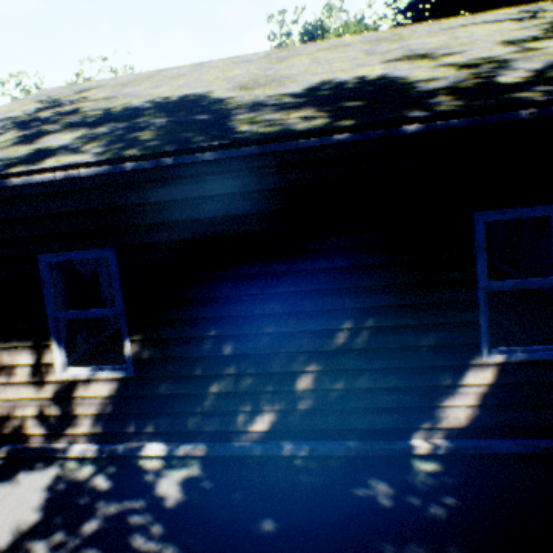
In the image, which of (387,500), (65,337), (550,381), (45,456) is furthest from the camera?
(65,337)

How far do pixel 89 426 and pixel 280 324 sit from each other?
2.83 m

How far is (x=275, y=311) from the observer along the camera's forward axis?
5636mm

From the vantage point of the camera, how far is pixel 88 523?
5.08m

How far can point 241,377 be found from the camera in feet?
19.2

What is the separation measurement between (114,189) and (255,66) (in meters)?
3.85

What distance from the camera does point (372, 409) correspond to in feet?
18.8

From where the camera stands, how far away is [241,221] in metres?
5.47

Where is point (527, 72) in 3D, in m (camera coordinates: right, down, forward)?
(2.24, -1.84, 4.49)

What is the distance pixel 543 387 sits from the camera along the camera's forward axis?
547 centimetres

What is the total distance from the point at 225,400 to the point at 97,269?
6418 millimetres

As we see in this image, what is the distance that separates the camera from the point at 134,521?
16.6 ft

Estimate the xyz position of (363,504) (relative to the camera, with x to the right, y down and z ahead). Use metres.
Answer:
(0.83, 2.22, 5.05)

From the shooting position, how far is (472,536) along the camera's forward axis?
454 centimetres

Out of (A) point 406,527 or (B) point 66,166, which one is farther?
(A) point 406,527

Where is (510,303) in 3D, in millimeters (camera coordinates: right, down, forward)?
(4895, 535, 10818)

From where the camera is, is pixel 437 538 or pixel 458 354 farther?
pixel 458 354

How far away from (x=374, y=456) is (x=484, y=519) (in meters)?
1.36

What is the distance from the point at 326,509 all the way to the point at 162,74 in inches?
321

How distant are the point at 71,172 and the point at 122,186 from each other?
124 centimetres

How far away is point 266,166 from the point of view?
5314mm

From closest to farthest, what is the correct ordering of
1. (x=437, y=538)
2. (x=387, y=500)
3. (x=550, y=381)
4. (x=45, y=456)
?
(x=437, y=538), (x=387, y=500), (x=550, y=381), (x=45, y=456)
